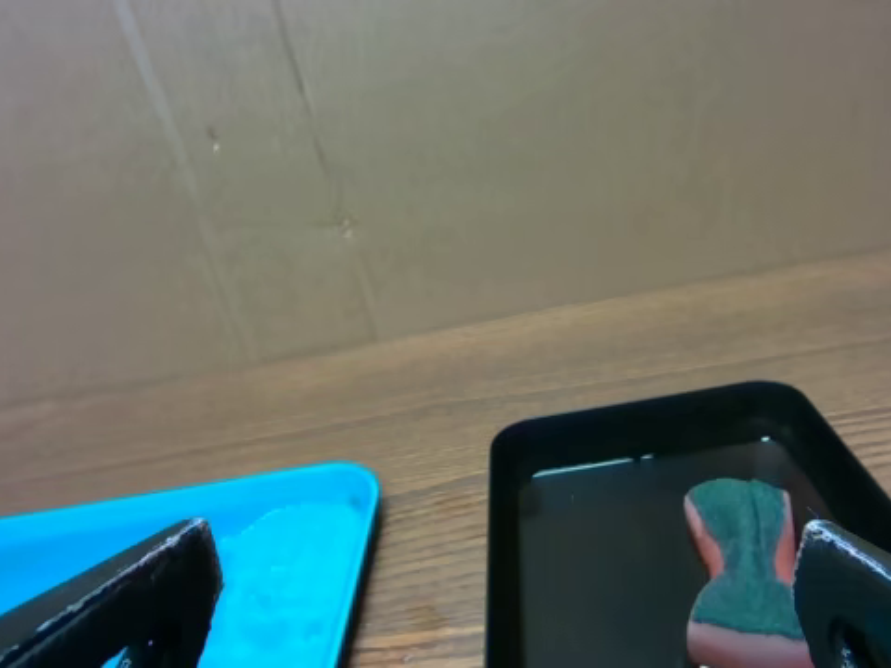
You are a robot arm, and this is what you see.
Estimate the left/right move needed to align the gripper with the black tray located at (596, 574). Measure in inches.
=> Roughly 1.8 in right for the black tray located at (596, 574).
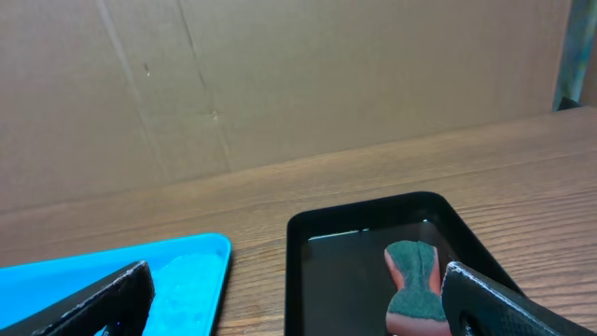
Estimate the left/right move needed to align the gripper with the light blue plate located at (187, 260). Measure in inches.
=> Roughly 5.7 in left for the light blue plate located at (187, 260).
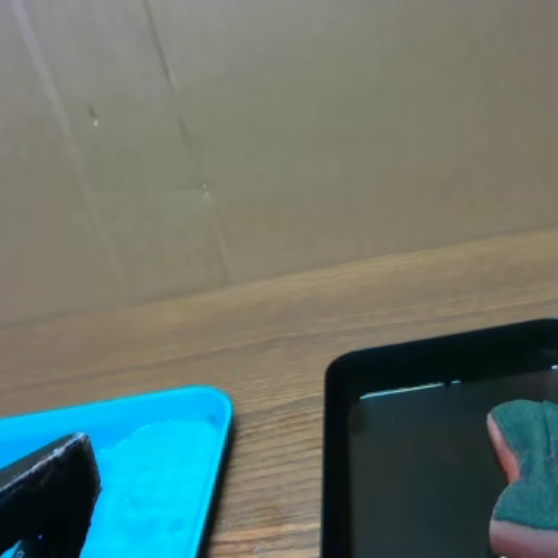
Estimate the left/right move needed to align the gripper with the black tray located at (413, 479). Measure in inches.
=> Roughly 1.8 in right for the black tray located at (413, 479).
